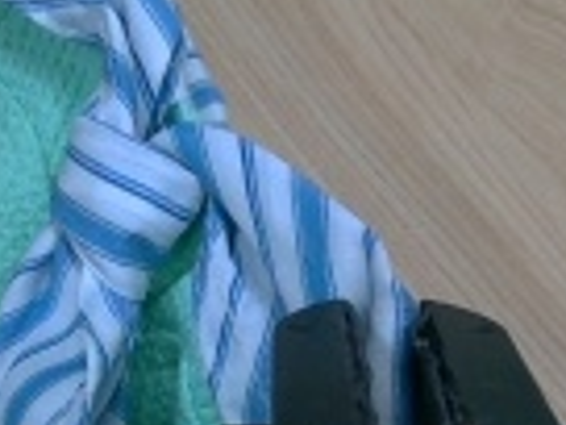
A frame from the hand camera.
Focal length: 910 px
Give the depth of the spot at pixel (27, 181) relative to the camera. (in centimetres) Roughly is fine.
13 centimetres

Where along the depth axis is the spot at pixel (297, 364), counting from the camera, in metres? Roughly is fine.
0.08 metres

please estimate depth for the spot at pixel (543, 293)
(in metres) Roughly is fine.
0.22 metres

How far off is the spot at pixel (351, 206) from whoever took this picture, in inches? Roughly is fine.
9 inches

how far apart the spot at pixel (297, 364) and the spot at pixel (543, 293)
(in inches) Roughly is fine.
6 inches

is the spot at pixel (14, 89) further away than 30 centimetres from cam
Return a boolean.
false

